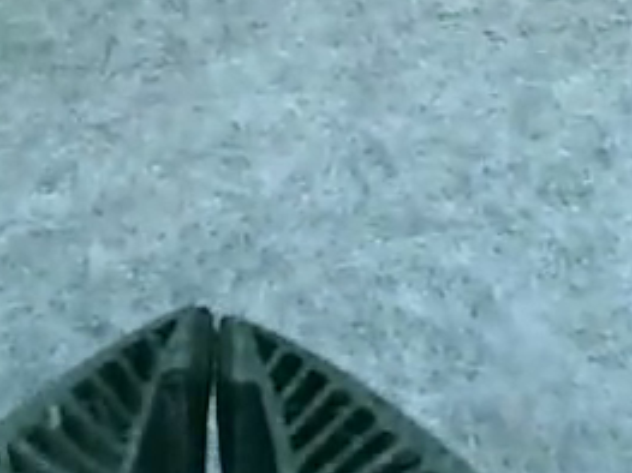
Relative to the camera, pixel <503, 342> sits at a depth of 18 centimeters.
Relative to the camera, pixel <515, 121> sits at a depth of 21 centimeters.
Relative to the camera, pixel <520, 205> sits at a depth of 20 centimeters.
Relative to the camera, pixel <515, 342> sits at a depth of 18 centimeters.
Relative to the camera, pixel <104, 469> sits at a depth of 10 centimeters.
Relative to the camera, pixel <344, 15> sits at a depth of 22 centimeters.
